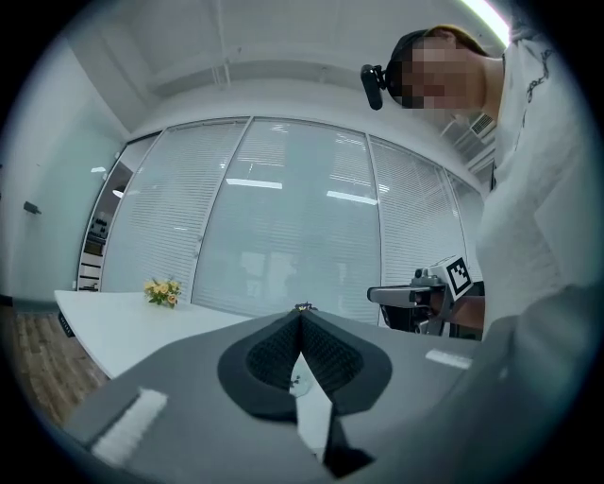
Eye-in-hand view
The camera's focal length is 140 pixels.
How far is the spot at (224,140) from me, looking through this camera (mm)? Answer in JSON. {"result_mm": 948}
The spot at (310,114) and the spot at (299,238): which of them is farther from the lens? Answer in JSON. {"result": "spot at (310,114)"}
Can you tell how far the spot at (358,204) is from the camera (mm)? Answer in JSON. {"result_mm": 871}
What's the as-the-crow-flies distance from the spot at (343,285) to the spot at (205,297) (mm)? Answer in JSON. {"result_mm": 770}
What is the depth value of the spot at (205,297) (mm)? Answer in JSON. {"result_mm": 668}
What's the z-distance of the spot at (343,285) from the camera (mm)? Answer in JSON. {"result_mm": 744}
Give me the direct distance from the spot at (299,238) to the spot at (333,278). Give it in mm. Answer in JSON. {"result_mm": 288}
